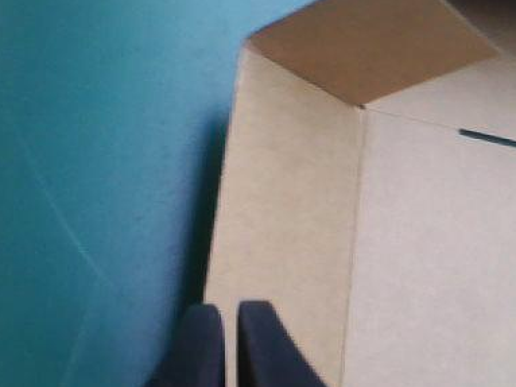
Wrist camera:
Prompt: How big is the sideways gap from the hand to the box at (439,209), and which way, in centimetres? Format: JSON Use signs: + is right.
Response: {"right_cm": 12.6}

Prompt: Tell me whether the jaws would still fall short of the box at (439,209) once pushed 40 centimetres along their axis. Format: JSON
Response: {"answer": false}

